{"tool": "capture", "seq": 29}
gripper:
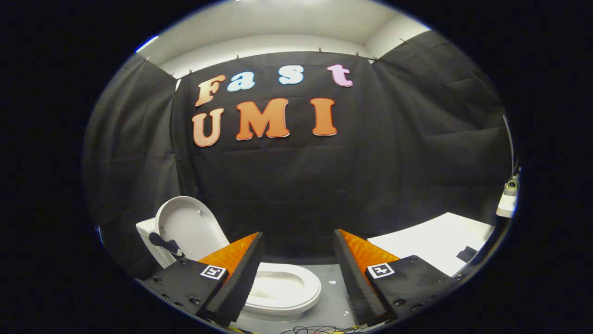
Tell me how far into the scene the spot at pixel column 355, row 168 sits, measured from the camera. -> 112.8 cm
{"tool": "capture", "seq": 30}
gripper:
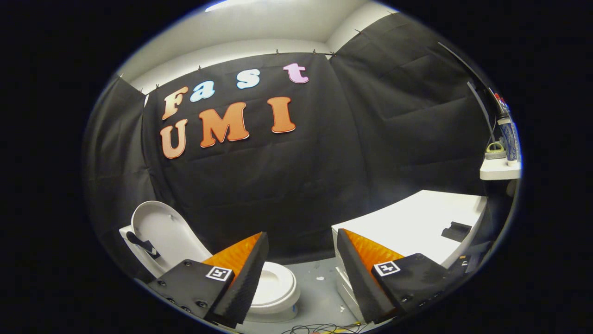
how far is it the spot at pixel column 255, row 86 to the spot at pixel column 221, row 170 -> 89.1 cm
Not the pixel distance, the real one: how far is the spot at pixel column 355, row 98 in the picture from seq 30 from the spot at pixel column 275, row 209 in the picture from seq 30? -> 131.3 cm
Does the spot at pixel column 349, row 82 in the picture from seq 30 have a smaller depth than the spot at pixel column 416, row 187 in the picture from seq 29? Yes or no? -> No
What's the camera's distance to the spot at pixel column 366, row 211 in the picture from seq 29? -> 115.0 cm
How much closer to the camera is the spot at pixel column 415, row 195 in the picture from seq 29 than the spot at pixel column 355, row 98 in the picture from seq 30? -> 17.0 cm
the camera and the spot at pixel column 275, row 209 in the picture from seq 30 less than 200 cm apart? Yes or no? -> Yes
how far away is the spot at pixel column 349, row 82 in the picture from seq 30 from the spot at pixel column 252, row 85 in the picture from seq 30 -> 89.7 cm
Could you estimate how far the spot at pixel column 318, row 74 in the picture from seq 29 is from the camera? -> 106.6 cm
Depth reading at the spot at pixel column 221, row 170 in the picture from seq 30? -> 107.6 cm
